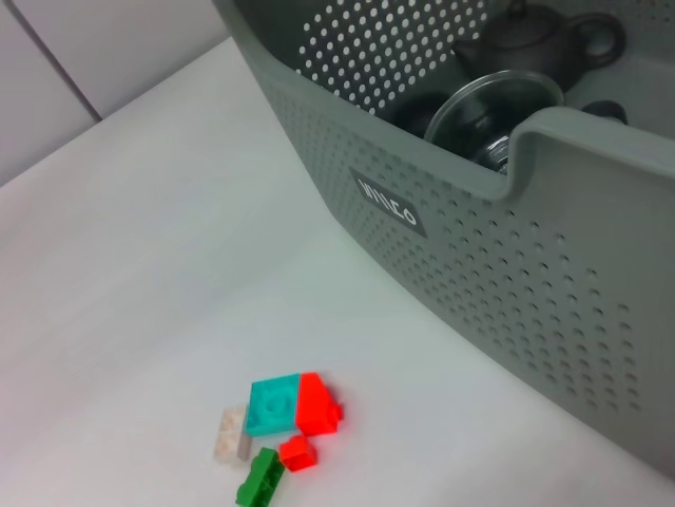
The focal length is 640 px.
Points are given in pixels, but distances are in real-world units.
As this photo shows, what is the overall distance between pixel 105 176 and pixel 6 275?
13.0cm

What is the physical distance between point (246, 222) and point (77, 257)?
168mm

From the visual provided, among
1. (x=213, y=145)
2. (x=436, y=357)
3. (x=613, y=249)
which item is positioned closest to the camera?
(x=613, y=249)

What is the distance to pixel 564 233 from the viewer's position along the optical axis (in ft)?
0.631

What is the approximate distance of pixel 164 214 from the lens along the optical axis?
1.809 feet

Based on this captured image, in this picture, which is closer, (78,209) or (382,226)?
(382,226)

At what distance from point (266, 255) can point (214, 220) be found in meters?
0.077

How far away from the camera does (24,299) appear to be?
546mm

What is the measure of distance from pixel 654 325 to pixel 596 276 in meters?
0.022

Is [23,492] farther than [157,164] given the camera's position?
No

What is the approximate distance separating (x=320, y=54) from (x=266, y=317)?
0.584 ft

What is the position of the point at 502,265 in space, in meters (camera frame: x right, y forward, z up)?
(0.059, 0.240, -0.003)

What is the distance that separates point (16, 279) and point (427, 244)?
43.5 centimetres

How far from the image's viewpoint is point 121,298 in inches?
19.47

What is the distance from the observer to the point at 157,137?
25.71 inches

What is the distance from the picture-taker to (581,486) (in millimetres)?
279

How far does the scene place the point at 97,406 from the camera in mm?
427

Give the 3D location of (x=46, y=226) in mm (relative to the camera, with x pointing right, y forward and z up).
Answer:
(-283, 615, 29)

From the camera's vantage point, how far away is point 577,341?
23.5 cm

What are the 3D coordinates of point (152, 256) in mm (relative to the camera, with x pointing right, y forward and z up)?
(-154, 517, 0)

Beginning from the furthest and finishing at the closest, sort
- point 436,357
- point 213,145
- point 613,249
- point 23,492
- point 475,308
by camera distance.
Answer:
point 213,145, point 23,492, point 436,357, point 475,308, point 613,249

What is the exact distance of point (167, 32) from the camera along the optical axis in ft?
2.421

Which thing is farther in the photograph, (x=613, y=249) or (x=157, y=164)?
(x=157, y=164)
